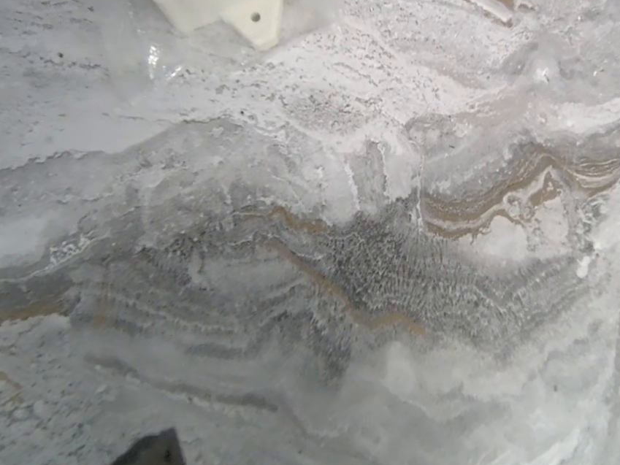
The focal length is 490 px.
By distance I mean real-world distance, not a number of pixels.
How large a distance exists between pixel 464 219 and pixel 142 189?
10.8 centimetres

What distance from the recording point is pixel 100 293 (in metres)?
0.17

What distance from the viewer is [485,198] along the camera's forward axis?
163 mm

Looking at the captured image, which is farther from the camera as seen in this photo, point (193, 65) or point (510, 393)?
point (193, 65)

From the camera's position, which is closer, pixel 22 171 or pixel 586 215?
pixel 586 215

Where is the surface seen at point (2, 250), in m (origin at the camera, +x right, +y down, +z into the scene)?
(-0.093, 0.004, 0.178)

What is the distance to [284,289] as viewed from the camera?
6.55 inches

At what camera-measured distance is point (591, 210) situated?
0.16 meters

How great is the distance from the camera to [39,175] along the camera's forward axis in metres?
0.18

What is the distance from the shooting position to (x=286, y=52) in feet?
0.59

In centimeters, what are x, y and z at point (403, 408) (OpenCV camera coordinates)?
(3.0, 5.1, 15.7)

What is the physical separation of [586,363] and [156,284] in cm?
14.2

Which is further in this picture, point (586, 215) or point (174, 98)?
point (174, 98)

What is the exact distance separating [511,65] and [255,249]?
112 mm

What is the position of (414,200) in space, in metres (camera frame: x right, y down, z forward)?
(0.037, -0.011, 0.166)

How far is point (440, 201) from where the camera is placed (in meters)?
0.17

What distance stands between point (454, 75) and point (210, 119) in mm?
88

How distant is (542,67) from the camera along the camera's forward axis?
6.63 inches

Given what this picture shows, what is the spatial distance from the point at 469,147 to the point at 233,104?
0.09m

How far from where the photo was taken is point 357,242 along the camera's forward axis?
0.545 feet

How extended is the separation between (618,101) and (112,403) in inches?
7.71
